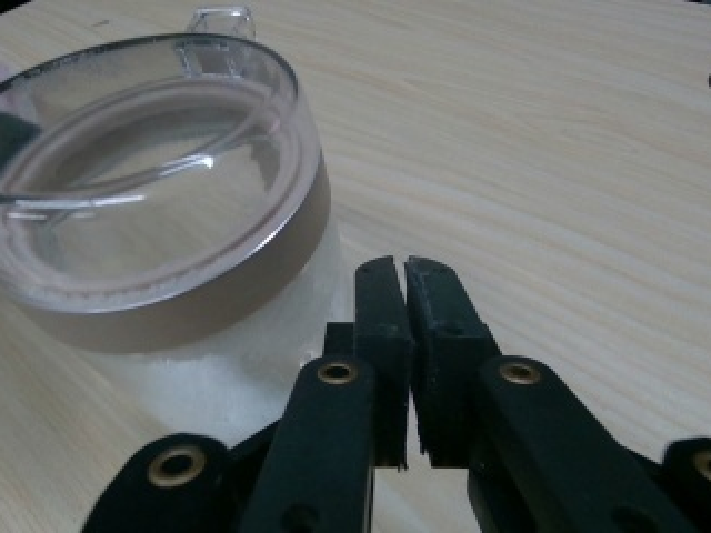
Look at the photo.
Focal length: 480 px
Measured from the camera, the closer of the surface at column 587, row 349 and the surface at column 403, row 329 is the surface at column 403, row 329.
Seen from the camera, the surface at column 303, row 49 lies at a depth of 33 cm.
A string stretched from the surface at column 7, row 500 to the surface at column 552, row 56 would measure 34 cm.
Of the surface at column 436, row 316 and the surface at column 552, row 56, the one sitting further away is the surface at column 552, row 56.
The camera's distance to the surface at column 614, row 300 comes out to 18 cm.
